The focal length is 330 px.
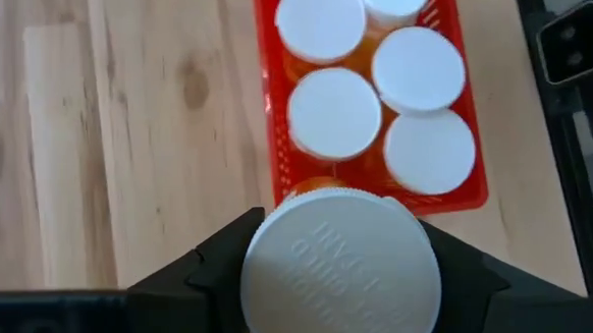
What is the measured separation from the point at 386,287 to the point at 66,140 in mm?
228

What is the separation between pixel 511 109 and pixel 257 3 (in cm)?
19.7

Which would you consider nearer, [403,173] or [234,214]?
[403,173]

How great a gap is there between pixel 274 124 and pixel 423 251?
0.375 feet

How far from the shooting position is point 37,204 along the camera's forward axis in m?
0.211

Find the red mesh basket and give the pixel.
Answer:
(270, 117)

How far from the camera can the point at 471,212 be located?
228 mm

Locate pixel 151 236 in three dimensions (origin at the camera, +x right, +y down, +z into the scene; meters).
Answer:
(-0.094, 0.045, 0.213)

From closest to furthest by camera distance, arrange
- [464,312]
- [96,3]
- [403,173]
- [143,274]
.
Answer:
[464,312], [403,173], [143,274], [96,3]

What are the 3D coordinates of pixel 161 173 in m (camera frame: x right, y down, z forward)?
(-0.089, 0.005, 0.219)

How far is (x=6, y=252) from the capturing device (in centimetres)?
20.6

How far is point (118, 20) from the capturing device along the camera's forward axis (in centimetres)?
23.1

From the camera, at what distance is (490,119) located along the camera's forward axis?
238 mm

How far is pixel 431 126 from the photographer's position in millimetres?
163

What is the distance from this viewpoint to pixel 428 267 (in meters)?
0.074

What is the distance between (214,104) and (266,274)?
0.174 metres

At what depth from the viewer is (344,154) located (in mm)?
158

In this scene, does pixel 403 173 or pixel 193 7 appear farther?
pixel 193 7
